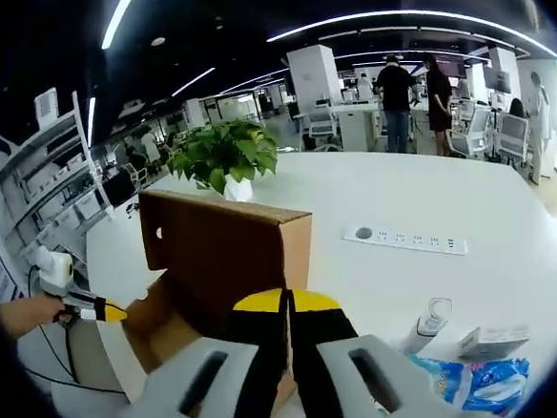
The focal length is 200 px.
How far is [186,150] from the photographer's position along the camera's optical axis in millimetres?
579

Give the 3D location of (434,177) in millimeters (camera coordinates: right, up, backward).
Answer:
(542, 107, -539)

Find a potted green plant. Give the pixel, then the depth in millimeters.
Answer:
[224, 157], 582 millimeters

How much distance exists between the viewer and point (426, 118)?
192.1cm

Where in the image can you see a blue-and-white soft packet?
(467, 377)

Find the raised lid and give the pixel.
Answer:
[224,248]

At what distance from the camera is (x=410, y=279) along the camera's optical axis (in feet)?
0.947

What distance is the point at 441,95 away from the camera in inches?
56.71

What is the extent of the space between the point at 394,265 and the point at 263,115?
611.7 cm

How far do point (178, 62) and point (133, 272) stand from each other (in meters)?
4.785

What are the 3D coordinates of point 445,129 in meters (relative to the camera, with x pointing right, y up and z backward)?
(1.956, 0.919, -1.603)

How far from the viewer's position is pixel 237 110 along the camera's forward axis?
5561 mm

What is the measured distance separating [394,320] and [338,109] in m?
3.139

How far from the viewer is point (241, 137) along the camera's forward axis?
59.0 cm

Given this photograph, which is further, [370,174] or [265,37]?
[265,37]

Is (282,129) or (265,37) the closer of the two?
(265,37)

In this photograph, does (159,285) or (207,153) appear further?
(207,153)

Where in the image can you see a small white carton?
(494, 339)

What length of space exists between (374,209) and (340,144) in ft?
9.305

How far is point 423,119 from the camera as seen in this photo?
6.460 ft

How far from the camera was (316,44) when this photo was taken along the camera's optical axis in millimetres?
3913

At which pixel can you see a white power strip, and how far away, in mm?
(405, 239), 371 mm
